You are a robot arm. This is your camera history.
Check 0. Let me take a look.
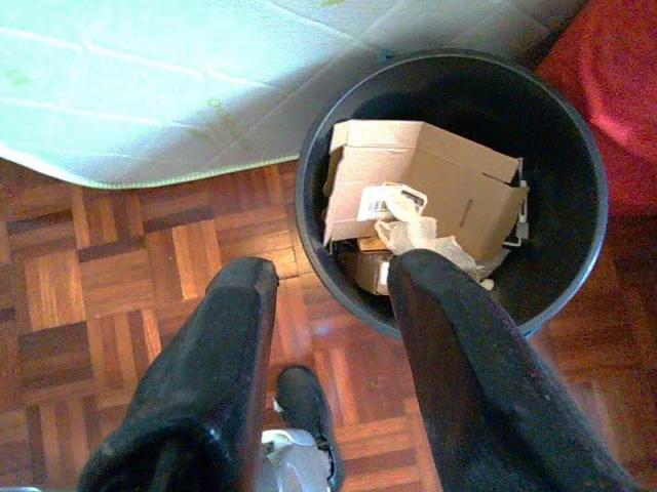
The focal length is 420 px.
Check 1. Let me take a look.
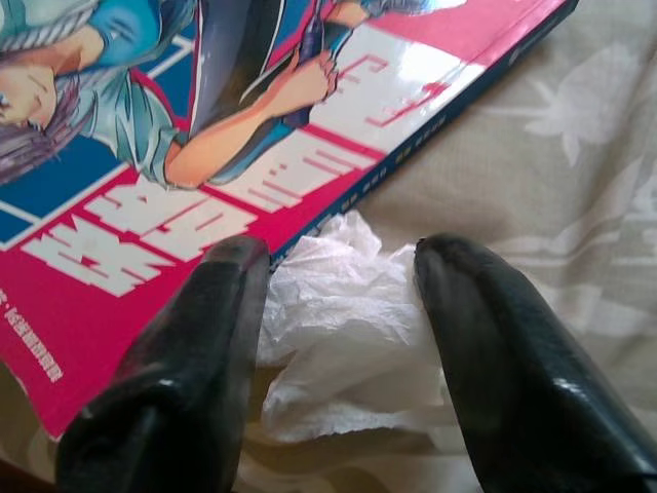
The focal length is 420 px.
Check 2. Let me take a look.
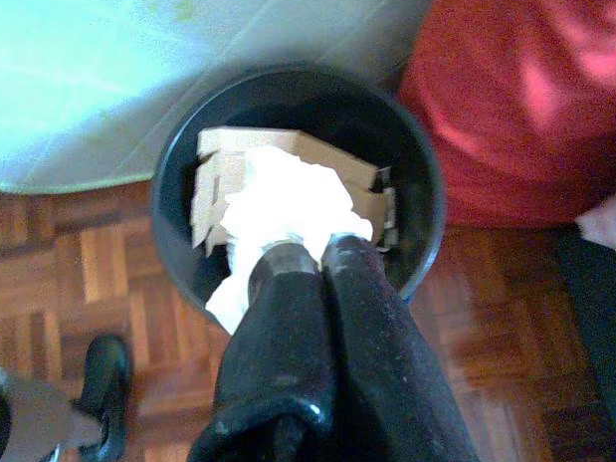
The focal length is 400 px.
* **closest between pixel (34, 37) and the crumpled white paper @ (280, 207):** the crumpled white paper @ (280, 207)
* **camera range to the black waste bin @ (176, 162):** 43 centimetres
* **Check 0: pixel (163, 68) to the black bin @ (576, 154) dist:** 41 centimetres
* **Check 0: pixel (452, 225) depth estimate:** 50 centimetres
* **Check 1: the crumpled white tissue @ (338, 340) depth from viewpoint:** 10 centimetres
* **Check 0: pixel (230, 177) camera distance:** 70 centimetres
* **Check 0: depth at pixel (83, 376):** 69 centimetres
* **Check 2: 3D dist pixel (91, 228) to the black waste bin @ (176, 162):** 36 centimetres
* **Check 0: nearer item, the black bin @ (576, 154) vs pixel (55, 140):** the black bin @ (576, 154)
